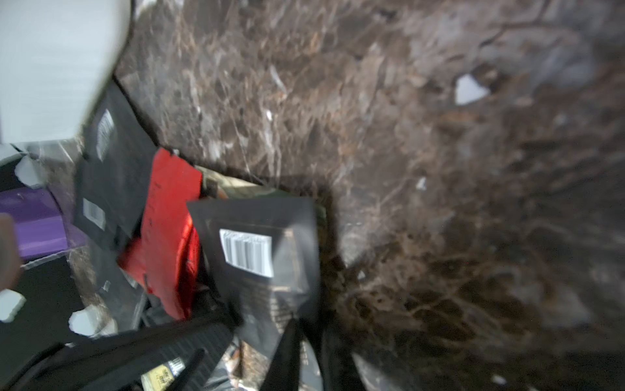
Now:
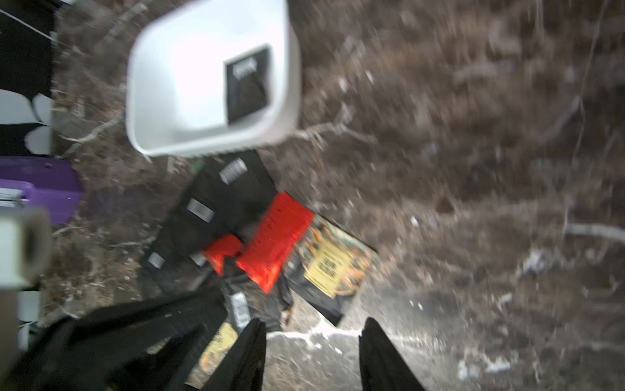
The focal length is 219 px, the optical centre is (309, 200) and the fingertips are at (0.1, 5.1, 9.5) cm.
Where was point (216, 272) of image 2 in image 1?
[150, 295]
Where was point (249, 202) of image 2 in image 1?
[129, 180]
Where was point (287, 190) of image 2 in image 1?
[170, 136]
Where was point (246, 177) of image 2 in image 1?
[116, 137]
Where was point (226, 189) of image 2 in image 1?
[105, 169]
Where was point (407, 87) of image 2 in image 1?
out of view
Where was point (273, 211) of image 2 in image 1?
[151, 191]
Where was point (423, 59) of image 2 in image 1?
out of view
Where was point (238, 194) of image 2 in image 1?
[117, 172]
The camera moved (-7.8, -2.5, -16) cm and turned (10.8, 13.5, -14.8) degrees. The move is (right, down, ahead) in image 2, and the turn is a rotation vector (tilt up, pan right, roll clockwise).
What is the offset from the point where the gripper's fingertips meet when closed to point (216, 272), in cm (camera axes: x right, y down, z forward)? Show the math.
In image 1: (150, 295)
Lens distortion: small
With the camera's turn undone = (150, 295) rotated by (-10.8, -13.5, 14.8) degrees = (-9, 313)
Parallax in x = -9 − 216 = -225 px
Pixels from centre = -9 − 309 = -318 px
Depth = (focal length × move right − pixels from centre × move ahead) / parallax = (219 × (-7.8) − (-318) × (-16)) / (-225) = (-1708.2 − 5088) / (-225) = -6796.2 / (-225) = 30.2 cm
Right of the camera ≈ -12.8 cm
Down from the camera ≈ 9.2 cm
Offset = (right, down, depth) − fingertips = (-12.8, 9.2, 30.2) − (0.1, 5.1, 9.5) = (-12.9, 4.1, 20.7) cm
Between the fingers? no
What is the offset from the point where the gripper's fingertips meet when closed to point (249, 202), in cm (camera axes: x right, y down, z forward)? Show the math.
In image 1: (129, 180)
Lens distortion: small
With the camera's turn undone = (129, 180) rotated by (-10.8, -13.5, 14.8) degrees = (36, 157)
Parallax in x = 36 − 249 = -213 px
Pixels from centre = 36 − 309 = -273 px
Depth = (focal length × move right − pixels from centre × move ahead) / parallax = (219 × (-7.8) − (-273) × (-16)) / (-213) = (-1708.2 − 4368) / (-213) = -6076.2 / (-213) = 28.5 cm
Right of the camera = (x − centre x) × depth / focal length = (249 − 309) × 28.5 / 219 = -7.8 cm
Down from the camera = (y − centre y) × depth / focal length = (202 − 200) × 28.5 / 219 = 0.3 cm
Offset = (right, down, depth) − fingertips = (-7.8, 0.3, 28.5) − (0.1, 5.1, 9.5) = (-7.9, -4.8, 19.0) cm
Between the fingers? no
